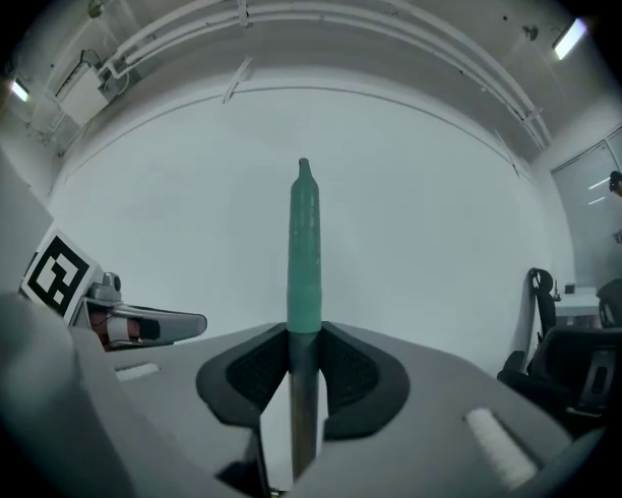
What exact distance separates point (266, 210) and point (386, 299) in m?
0.454

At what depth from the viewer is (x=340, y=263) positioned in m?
0.441

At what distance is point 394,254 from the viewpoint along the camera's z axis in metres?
0.459

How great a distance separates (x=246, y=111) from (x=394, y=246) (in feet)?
2.553

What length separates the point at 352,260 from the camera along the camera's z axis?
44.6 cm

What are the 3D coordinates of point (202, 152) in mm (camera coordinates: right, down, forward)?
(-397, -355, 441)

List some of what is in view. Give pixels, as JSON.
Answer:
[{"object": "broom", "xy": [305, 258]}]

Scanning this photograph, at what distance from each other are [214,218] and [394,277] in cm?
59.8

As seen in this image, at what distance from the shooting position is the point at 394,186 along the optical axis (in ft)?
1.588

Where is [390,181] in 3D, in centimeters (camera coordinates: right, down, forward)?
(28.2, -23.9, 48.4)

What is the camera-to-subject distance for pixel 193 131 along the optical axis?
1.481 ft

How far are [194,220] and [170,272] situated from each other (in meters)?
0.197

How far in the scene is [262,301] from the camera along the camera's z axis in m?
0.410

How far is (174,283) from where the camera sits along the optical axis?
396mm

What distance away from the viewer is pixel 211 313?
1.284 feet
